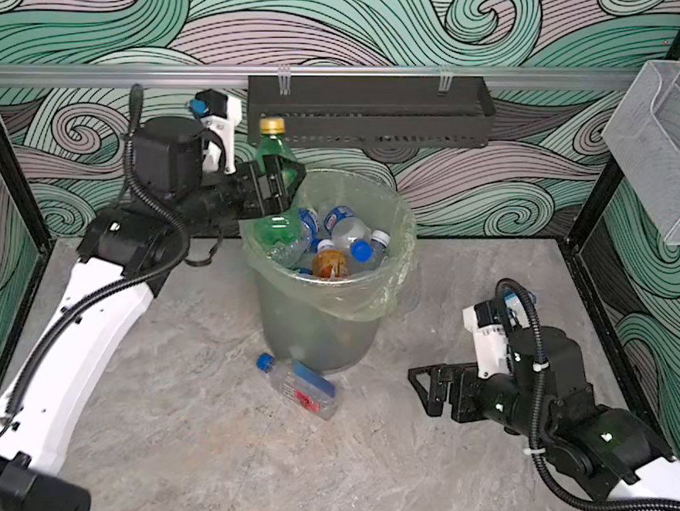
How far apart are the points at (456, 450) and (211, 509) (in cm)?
40.6
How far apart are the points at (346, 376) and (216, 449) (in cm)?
26.4
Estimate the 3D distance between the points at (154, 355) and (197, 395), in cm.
12.0
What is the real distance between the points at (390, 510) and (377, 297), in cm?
33.1
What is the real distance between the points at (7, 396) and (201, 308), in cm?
67.4
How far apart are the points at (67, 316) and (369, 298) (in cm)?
45.8
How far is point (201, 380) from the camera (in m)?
1.011
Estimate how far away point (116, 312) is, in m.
0.489
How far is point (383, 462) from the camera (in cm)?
91.3
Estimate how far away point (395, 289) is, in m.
0.846
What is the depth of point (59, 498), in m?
0.508
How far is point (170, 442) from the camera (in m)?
0.936
